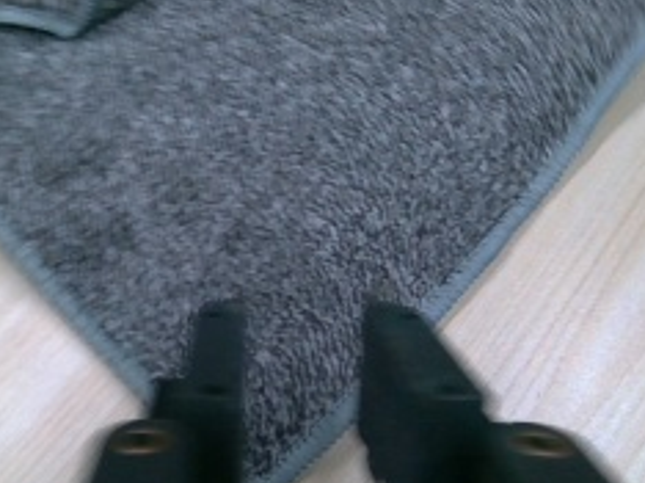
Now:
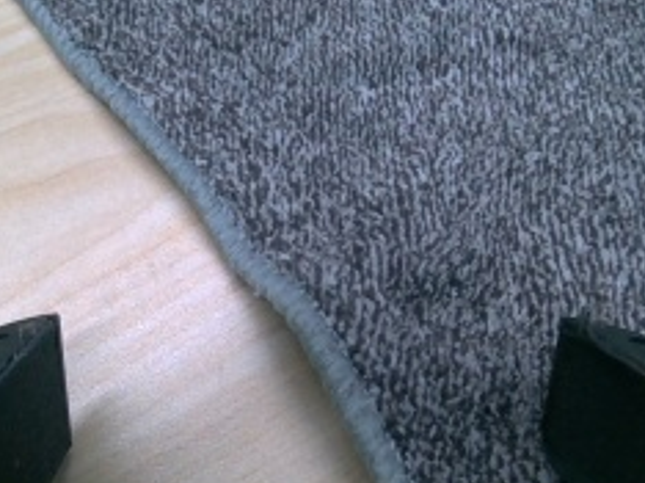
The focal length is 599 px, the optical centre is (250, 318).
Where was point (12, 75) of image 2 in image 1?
out of view
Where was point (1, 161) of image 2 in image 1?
out of view
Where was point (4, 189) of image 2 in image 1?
out of view
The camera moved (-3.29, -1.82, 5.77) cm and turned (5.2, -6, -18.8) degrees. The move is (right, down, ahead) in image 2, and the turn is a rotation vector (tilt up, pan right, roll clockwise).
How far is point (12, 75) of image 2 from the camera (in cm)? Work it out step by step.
Same point in image 1: out of view, so can't triangulate
Depth ≈ 14.3 cm
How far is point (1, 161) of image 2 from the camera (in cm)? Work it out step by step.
Same point in image 1: out of view, so can't triangulate
Depth ≈ 13.0 cm
